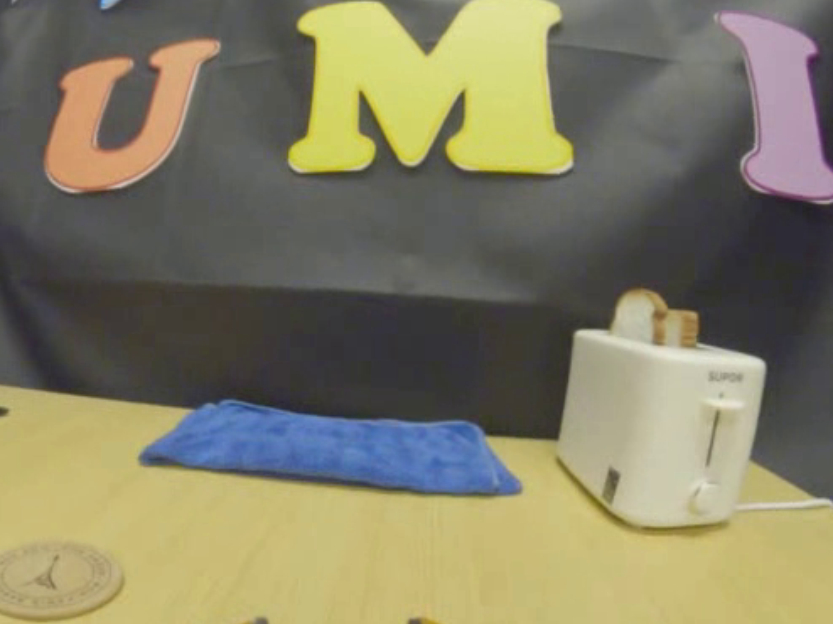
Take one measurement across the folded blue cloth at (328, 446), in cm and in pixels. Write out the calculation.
Real size: about 35.2 cm
Opposite edges: (168, 433), (504, 462)
Size in pixels = sqrt((504 - 168)^2 + (462 - 433)^2) = 337 px
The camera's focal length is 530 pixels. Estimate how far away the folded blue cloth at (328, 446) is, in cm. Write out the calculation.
Depth = focal length * real size / size in pixels = 530 * 35.2 / 337 = 55.4 cm
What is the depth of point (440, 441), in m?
0.564
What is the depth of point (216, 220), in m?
0.672
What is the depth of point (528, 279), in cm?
57.8
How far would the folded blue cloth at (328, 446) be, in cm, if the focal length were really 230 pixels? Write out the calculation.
Depth = focal length * real size / size in pixels = 230 * 35.2 / 337 = 24.0 cm
